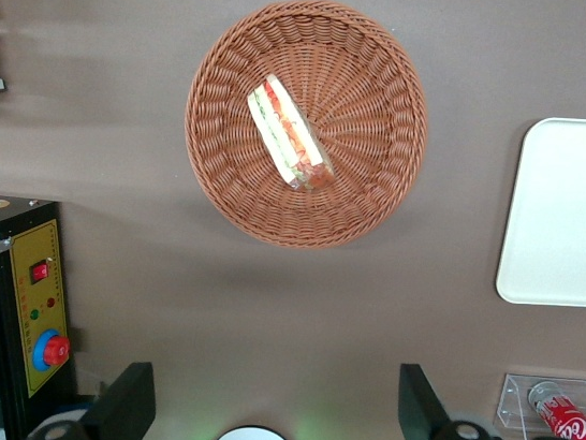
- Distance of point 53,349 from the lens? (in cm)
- 60.0 cm
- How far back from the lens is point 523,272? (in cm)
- 58.9 cm
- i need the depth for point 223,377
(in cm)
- 67.0 cm
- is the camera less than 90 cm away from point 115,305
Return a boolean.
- true
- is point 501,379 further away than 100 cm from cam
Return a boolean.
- false
